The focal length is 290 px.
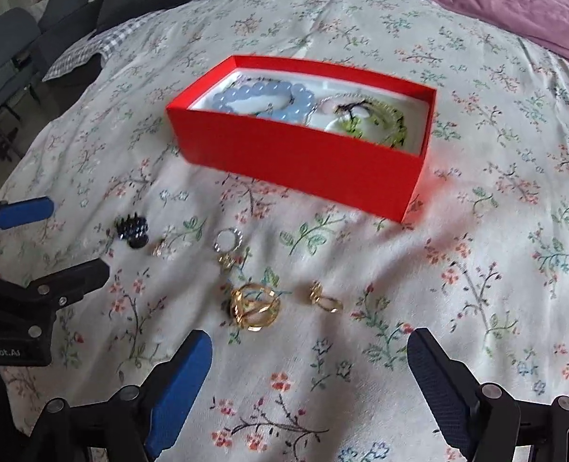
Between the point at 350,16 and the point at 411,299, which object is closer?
the point at 411,299

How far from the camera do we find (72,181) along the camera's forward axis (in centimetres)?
24.5

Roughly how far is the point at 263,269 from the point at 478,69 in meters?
0.36

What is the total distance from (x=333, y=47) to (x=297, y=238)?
0.915ft

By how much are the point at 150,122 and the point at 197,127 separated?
0.12 metres

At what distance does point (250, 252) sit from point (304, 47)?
0.28 metres

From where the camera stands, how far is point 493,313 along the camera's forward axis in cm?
13.6

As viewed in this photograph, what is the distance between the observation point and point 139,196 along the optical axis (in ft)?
0.71

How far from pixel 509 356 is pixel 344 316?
0.10 m

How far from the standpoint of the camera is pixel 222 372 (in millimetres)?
141

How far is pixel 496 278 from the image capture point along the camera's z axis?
146mm

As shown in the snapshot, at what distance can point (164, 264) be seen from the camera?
0.605ft

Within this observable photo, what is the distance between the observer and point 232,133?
0.599 ft

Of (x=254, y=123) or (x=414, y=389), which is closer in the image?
(x=414, y=389)

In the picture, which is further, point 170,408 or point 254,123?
point 254,123

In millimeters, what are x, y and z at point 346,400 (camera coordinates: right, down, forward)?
(29, 84, 124)

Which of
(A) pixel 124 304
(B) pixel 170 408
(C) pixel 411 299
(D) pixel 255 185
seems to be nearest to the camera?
(B) pixel 170 408

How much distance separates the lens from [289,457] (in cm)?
11.1

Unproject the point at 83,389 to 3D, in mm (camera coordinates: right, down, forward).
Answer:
(-136, 99, 138)

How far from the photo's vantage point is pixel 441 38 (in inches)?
11.65

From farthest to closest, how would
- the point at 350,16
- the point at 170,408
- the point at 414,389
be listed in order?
the point at 350,16, the point at 414,389, the point at 170,408

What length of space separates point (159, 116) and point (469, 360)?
340mm

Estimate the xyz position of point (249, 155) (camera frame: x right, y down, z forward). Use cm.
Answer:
(-2.4, -5.1, 19.3)
